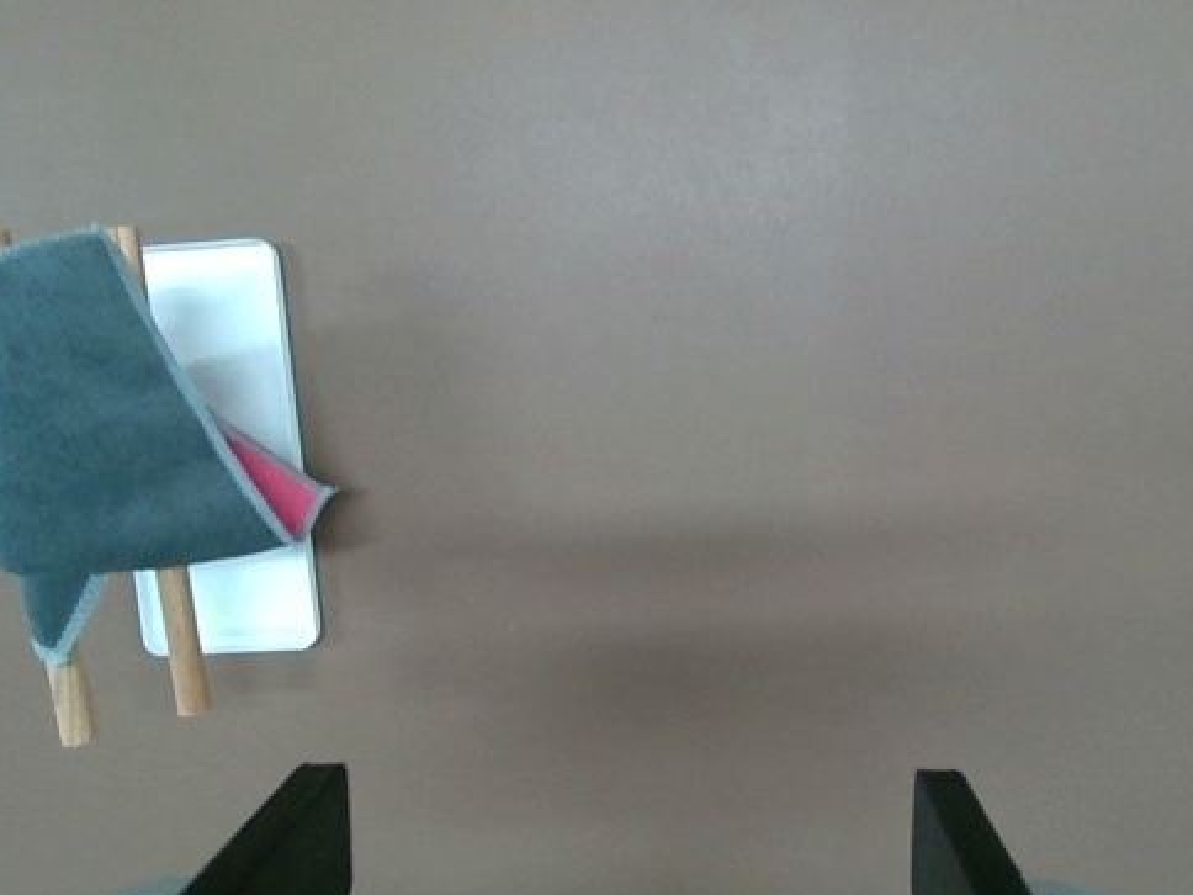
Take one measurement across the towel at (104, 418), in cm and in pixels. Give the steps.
Actual span ≈ 15.8 cm
Endpoints: (14, 247), (180, 563)
Span in the image = √((180 − 14)² + (563 − 247)²) = 357 px
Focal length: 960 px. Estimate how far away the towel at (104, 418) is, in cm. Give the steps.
Depth = focal length × actual span ÷ span in the image = 960 × 15.8 ÷ 357 = 42.5 cm
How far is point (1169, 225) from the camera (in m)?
0.528
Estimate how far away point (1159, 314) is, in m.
0.534
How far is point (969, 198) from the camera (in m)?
0.530
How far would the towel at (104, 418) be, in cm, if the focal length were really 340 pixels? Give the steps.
Depth = focal length × actual span ÷ span in the image = 340 × 15.8 ÷ 357 = 15.0 cm
